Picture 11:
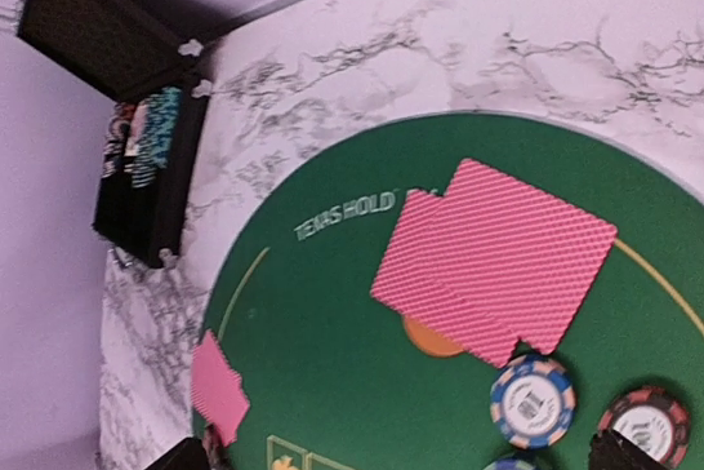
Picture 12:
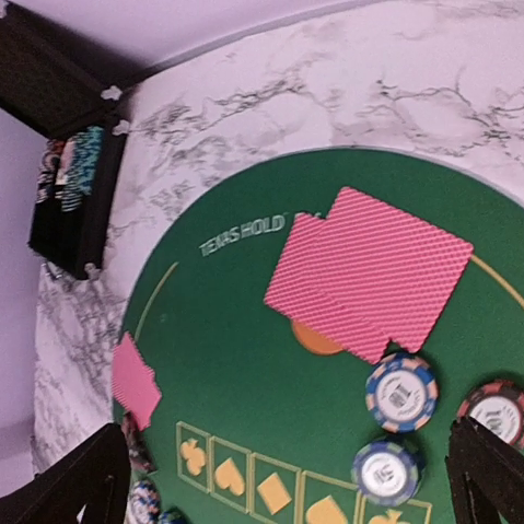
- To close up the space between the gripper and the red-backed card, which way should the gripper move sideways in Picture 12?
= right
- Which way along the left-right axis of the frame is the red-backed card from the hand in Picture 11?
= right
